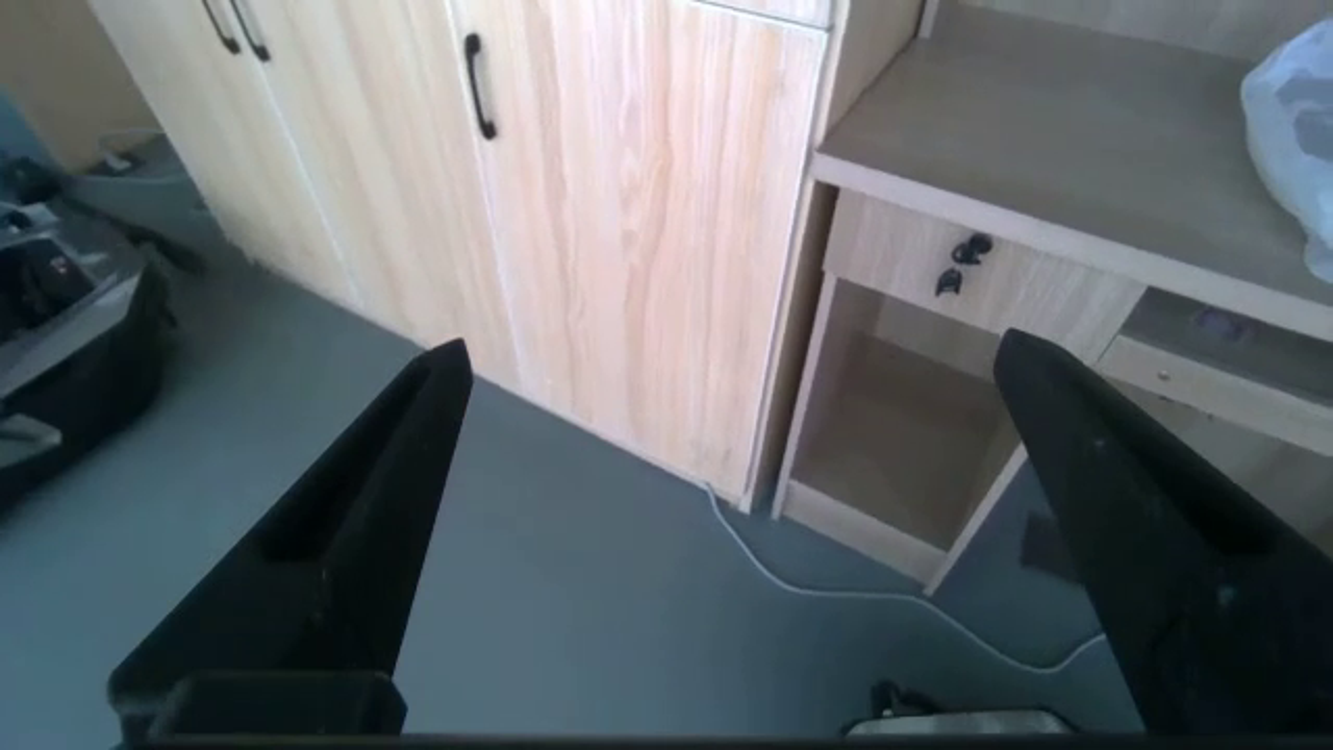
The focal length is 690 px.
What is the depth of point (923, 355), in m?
1.24
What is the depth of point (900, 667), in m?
1.02
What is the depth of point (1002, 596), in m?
1.08
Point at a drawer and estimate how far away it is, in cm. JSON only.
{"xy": [1029, 290], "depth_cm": 66.2}
